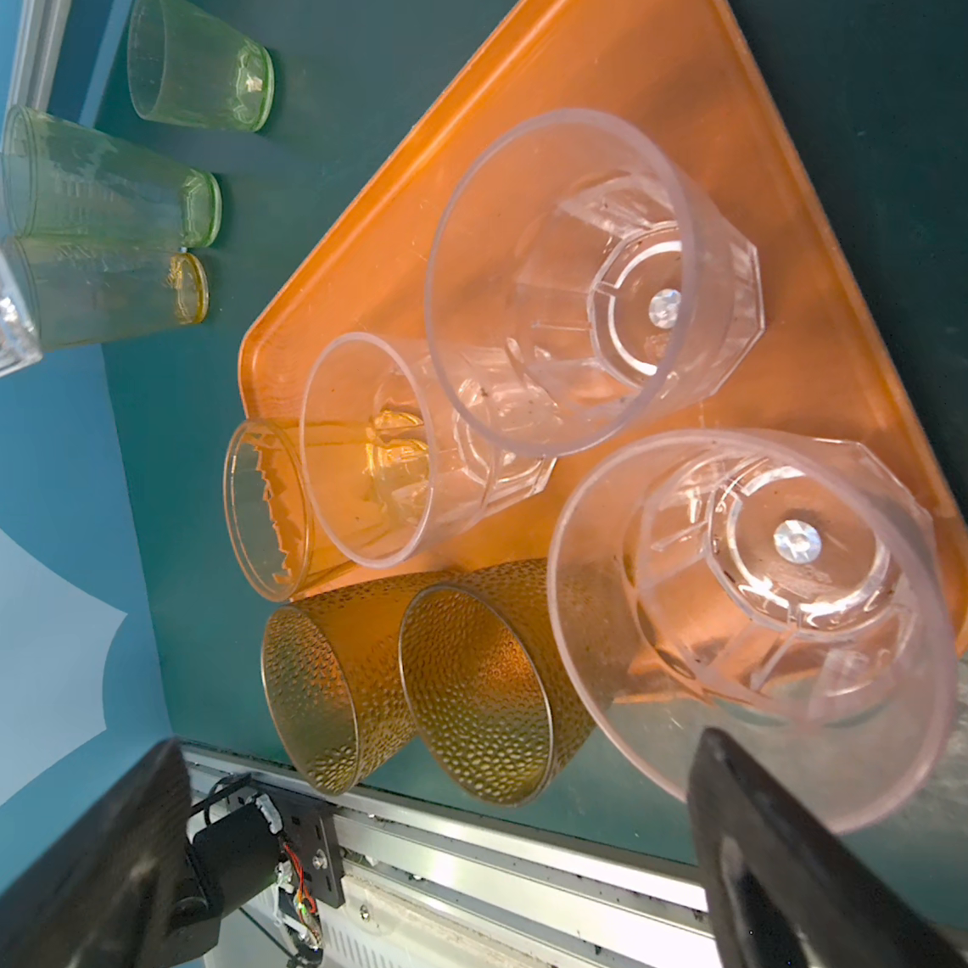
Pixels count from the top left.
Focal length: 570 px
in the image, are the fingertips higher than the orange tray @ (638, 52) No.
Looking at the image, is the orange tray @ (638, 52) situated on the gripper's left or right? Right, as far as I can tell.
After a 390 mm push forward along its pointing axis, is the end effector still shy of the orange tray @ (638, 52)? no
